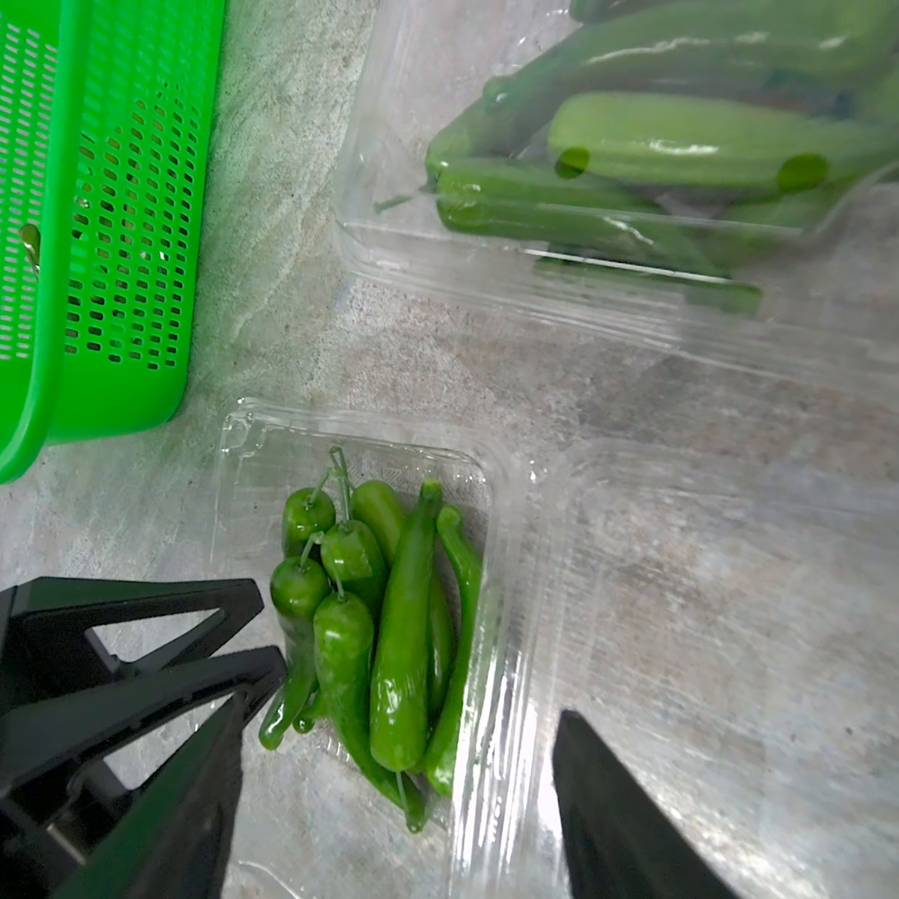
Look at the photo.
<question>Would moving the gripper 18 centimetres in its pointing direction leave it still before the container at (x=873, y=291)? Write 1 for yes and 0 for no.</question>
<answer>0</answer>
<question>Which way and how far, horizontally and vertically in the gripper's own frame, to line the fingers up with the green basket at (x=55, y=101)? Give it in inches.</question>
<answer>left by 6.1 inches, then up by 4.6 inches</answer>
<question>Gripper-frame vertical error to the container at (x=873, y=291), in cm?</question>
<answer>up by 6.1 centimetres</answer>
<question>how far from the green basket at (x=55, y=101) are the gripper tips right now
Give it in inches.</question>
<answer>10.8 inches</answer>
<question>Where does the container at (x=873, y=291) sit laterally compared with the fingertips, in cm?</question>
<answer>right by 13.5 centimetres</answer>
